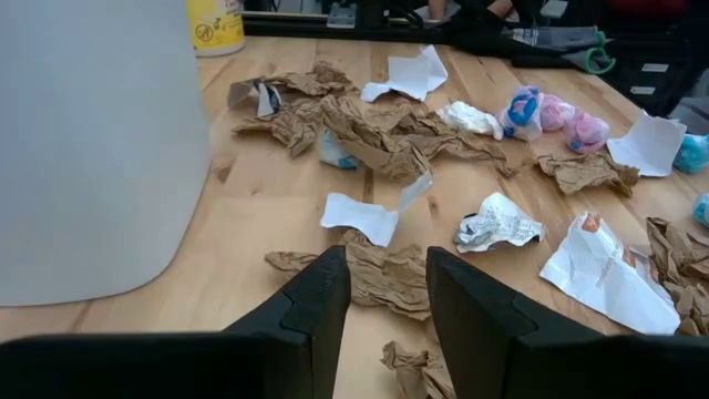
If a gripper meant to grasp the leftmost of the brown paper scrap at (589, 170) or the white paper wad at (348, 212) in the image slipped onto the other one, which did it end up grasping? The brown paper scrap.
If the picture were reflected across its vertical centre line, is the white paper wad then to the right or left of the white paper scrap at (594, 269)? Right.
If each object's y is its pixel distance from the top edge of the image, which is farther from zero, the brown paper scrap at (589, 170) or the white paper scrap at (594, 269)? The white paper scrap.
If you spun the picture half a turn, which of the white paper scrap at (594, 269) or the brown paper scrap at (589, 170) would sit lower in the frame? The brown paper scrap.
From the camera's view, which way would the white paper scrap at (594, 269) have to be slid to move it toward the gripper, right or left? Left.
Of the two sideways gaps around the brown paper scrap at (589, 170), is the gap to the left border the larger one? Yes.
